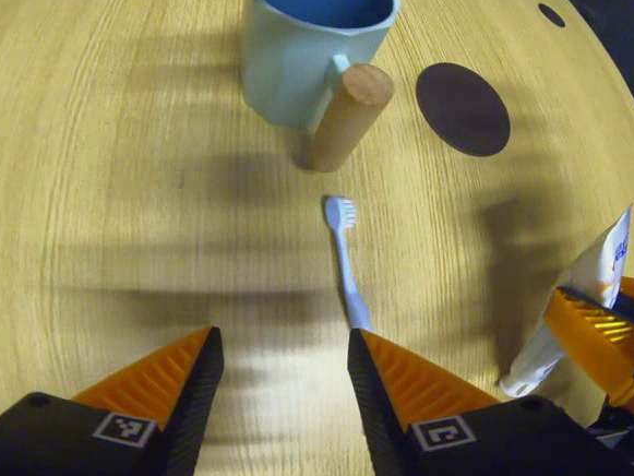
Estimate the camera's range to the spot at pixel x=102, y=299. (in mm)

About 177 millimetres from the camera.

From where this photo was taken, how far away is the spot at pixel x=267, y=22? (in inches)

Around 5.3 inches.

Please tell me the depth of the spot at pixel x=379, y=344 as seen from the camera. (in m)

It's 0.137 metres away.

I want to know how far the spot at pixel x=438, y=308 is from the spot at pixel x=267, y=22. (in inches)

Estimated: 8.5 inches.

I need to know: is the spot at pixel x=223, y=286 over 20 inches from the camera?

No.

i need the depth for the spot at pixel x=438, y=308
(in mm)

Estimated at 221 millimetres.

